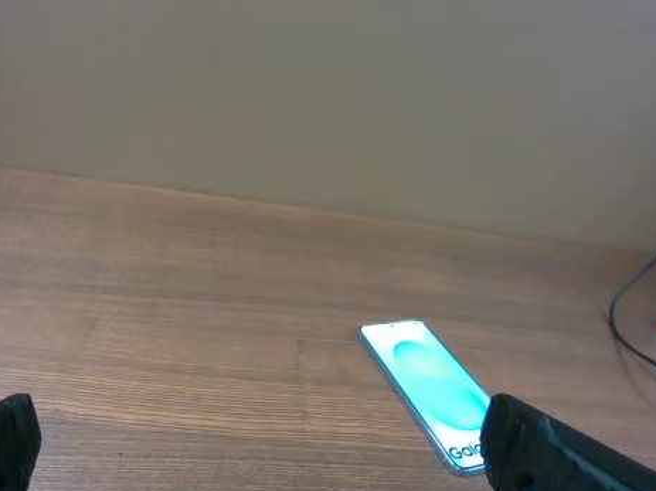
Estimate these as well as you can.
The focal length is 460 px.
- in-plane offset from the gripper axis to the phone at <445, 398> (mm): right by 135, then down by 175
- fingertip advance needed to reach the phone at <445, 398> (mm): 191
